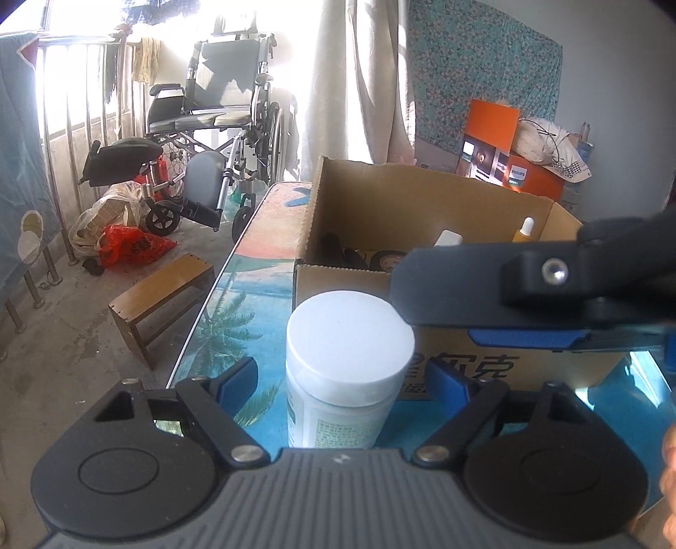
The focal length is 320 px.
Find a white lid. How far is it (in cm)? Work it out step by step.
Pixel: (350, 346)
Endpoints: (287, 347), (413, 350)
Span in the image = sqrt((413 - 287)^2 + (350 - 347)^2) = 126 px
Actual span ≈ 5.1 cm
Depth = focal length * actual span / span in the image = 320 * 5.1 / 126 = 13.0 cm
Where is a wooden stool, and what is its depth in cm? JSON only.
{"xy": [146, 296], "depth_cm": 71.0}
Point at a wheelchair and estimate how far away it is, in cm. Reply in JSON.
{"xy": [226, 92], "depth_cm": 136.2}
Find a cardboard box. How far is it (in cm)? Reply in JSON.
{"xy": [391, 206], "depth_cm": 36.2}
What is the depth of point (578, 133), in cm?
170.5
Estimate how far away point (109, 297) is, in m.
0.940
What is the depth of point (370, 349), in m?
0.124
